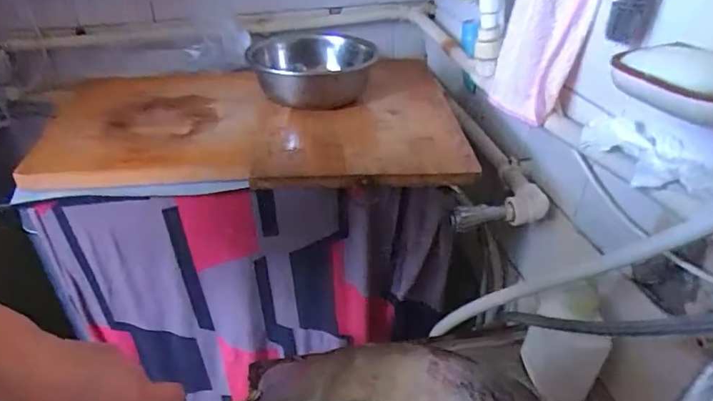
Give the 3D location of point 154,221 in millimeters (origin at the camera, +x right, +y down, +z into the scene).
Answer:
(-258, 27, 611)

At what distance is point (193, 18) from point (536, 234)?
2.365 ft

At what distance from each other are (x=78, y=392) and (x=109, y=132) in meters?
0.402

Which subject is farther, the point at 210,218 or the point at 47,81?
the point at 47,81

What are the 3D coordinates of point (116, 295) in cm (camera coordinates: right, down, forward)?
(-33.3, 13.2, 65.9)

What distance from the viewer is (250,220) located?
0.625 metres

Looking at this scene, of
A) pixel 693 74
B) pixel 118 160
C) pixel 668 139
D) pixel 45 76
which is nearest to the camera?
pixel 693 74

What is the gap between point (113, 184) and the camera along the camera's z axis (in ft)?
1.870

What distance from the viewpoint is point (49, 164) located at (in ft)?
1.873

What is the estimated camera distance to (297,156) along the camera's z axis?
22.25 inches

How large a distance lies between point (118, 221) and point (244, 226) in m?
0.156

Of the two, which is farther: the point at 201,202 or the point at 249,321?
the point at 249,321

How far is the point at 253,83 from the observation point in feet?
2.480

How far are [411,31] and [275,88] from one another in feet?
1.828

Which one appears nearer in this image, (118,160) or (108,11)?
(118,160)

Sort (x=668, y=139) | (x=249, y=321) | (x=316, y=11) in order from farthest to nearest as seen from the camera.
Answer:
(x=316, y=11) > (x=249, y=321) > (x=668, y=139)

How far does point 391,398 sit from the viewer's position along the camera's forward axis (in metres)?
0.304

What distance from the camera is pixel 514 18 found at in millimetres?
683

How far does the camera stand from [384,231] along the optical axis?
0.685 m

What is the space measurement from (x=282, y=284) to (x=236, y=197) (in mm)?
167

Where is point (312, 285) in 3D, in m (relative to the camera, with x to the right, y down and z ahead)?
(-0.066, 0.125, 0.714)

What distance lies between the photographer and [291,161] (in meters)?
0.563

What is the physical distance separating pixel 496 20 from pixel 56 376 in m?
0.703
